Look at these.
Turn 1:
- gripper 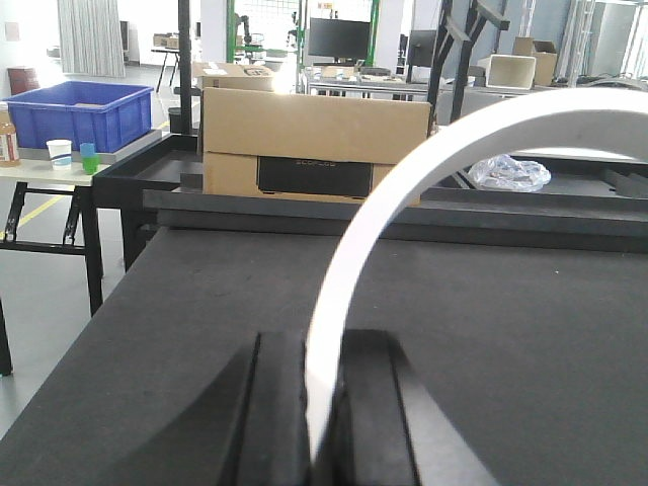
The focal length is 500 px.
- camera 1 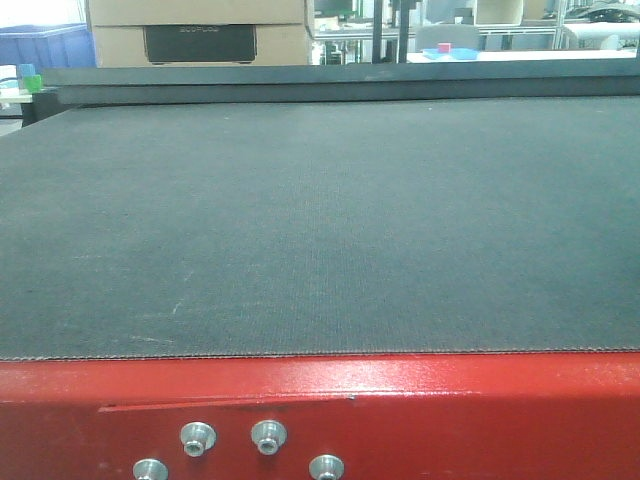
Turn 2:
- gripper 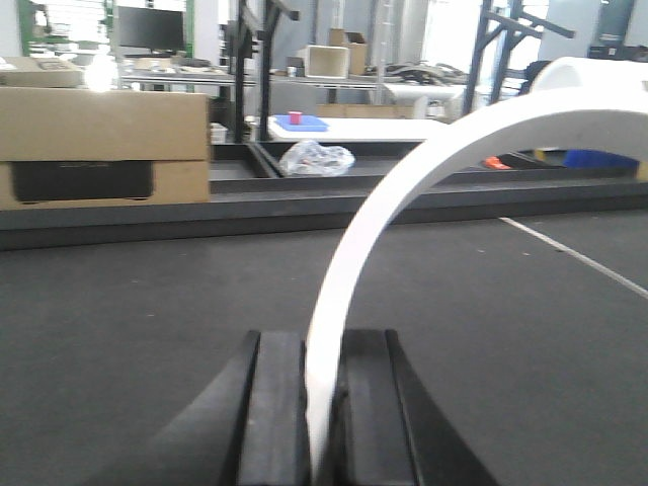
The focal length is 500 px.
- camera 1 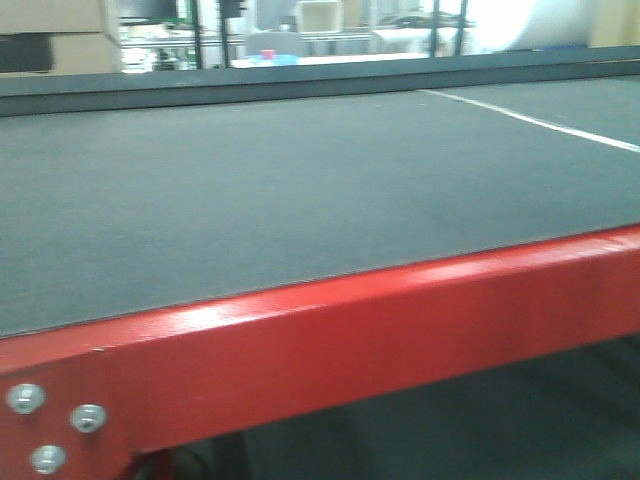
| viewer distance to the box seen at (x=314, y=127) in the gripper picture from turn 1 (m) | 1.025 |
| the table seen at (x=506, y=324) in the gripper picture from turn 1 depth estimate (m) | 0.795 |
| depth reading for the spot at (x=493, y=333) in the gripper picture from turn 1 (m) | 0.770 |
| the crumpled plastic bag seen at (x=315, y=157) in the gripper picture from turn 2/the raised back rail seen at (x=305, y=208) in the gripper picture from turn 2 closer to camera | raised back rail |
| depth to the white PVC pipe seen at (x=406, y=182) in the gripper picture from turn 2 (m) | 0.122 |
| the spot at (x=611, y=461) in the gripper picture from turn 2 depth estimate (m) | 0.543 |
